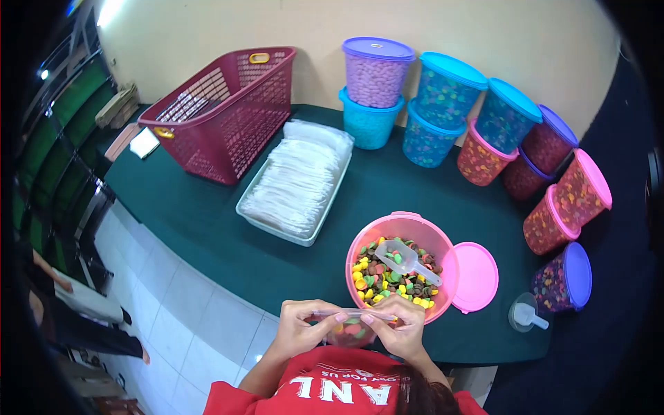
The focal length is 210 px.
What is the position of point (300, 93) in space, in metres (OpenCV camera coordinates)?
(-0.167, -0.481, 0.854)

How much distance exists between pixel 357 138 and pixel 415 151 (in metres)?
0.207

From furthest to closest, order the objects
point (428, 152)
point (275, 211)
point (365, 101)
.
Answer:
point (428, 152) → point (365, 101) → point (275, 211)

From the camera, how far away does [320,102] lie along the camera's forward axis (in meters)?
0.873

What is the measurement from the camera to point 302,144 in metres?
0.608

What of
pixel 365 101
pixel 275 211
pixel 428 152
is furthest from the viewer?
pixel 428 152

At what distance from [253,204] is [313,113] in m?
0.539

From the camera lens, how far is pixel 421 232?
45.7cm

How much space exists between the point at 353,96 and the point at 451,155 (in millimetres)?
459

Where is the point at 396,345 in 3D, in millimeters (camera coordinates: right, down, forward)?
(73, 179, 211)

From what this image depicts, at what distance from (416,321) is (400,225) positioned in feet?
0.908

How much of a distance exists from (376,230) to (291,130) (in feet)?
1.281

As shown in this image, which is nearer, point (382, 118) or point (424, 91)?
point (424, 91)

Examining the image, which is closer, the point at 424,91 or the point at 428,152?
the point at 424,91

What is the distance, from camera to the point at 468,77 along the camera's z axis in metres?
0.424

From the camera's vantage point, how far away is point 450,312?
446mm

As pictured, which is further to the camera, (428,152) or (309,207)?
(428,152)

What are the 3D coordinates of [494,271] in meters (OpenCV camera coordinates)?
(0.463, 0.207, 0.475)

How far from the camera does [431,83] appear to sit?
477 mm

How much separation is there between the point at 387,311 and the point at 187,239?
2.053 feet

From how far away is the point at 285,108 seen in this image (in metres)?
0.797

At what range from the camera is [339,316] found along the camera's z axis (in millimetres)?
229

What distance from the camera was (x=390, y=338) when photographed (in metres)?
0.214
